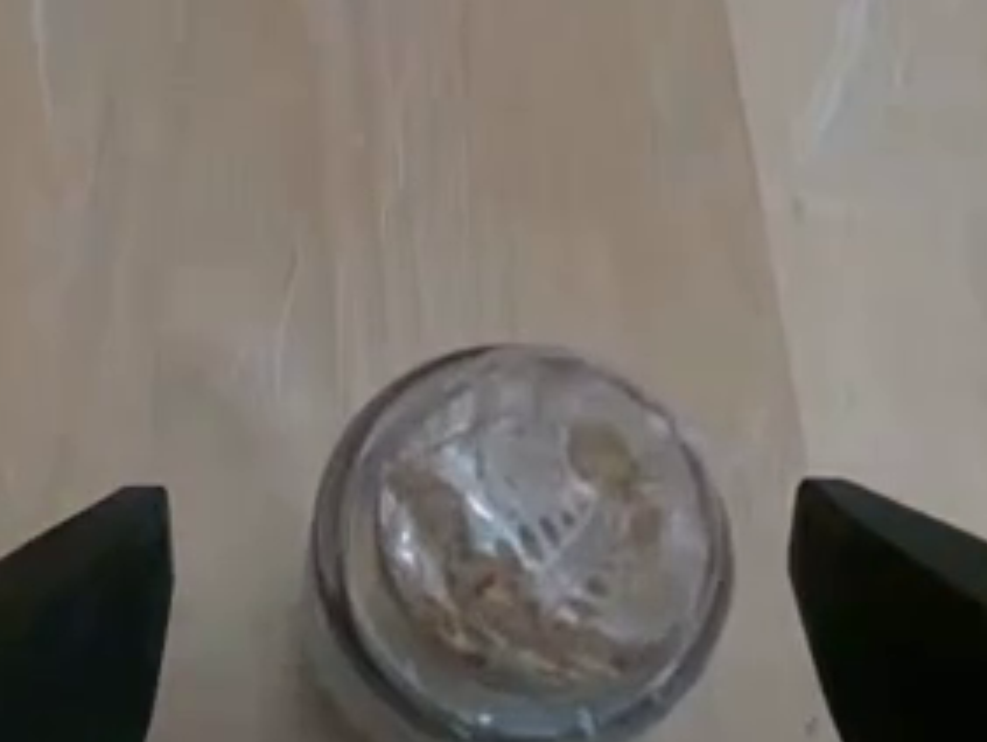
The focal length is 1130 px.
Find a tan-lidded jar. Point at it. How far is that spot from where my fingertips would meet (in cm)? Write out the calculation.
Where the fingertips would meet: pixel (478, 534), depth ≈ 10.9 cm
Tan-lidded jar: pixel (516, 526), depth ≈ 9.8 cm
Forward = object depth - fingertip depth = 9.8 - 10.9 = -1.1 cm
Right of the fingertips ≈ 0.2 cm
Down from the fingertips ≈ -0.3 cm
Total distance = sqrt(forward^2 + right^2 + down^2) = sqrt((-1.1)^2 + 0.2^2 + (-0.3)^2) = 1.2 cm
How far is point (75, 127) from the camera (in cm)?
17.8
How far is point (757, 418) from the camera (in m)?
0.165
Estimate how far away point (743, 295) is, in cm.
17.4
